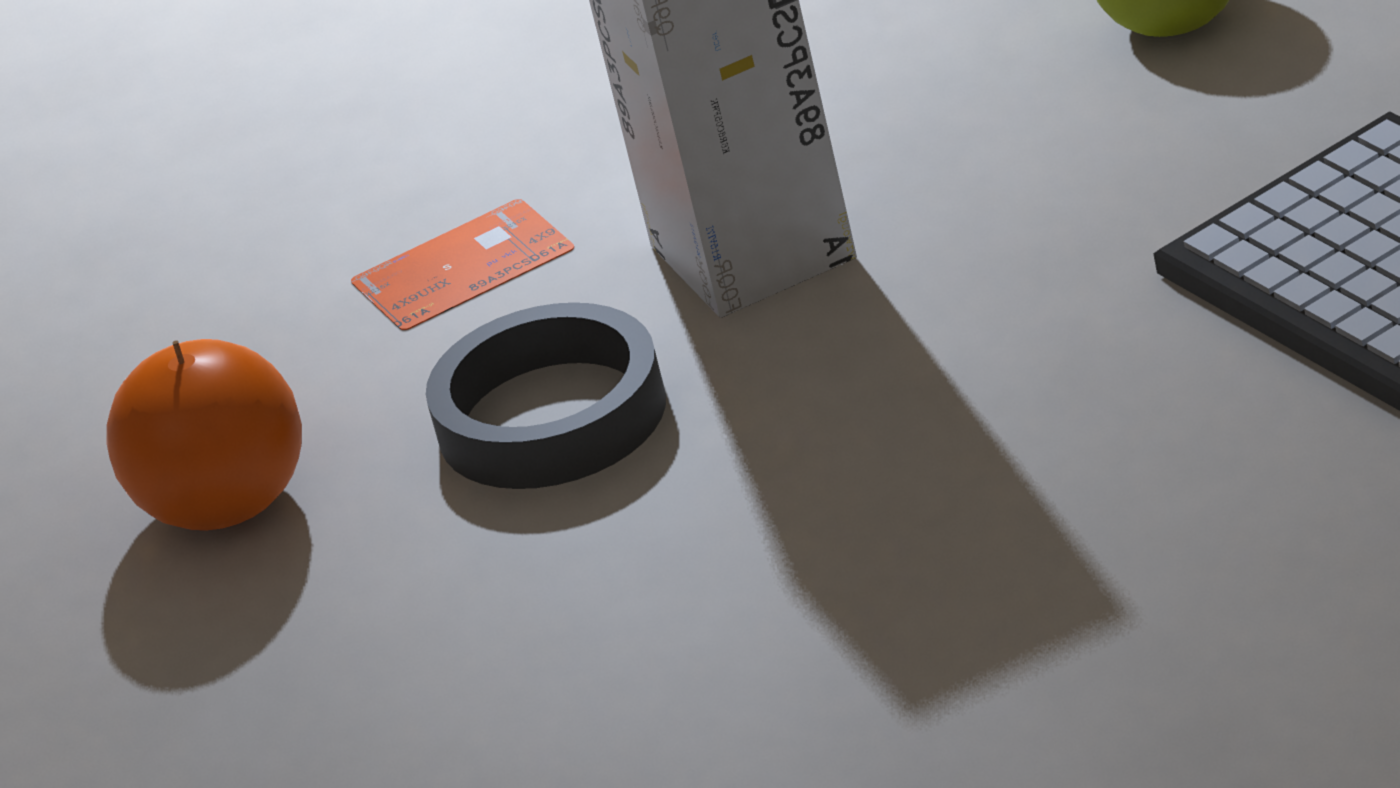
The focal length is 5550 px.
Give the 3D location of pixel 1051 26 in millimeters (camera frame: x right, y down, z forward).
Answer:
(156, -163, 2460)

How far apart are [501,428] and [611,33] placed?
0.577ft

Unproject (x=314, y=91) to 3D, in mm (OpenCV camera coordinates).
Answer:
(-177, -139, 2543)

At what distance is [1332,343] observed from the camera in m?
2.198

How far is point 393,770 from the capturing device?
2121mm

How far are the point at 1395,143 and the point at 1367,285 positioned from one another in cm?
10.2

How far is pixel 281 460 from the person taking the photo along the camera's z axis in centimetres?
224.8

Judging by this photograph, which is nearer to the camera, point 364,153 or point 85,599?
point 85,599

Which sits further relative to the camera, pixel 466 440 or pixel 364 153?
pixel 364 153

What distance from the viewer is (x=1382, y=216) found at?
2258 millimetres

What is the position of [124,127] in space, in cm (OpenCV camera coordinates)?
(-26.5, -12.3, 255.2)

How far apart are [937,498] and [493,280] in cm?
27.9

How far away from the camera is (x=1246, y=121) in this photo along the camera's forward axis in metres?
2.366

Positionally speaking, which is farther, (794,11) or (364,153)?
(364,153)

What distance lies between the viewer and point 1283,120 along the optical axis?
7.745ft

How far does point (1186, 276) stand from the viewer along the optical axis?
7.429 ft

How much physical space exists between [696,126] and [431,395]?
0.155 meters

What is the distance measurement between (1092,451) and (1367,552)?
0.137 meters

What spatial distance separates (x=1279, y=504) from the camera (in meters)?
2.144

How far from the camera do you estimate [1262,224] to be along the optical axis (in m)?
2.272

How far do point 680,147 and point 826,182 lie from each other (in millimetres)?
74
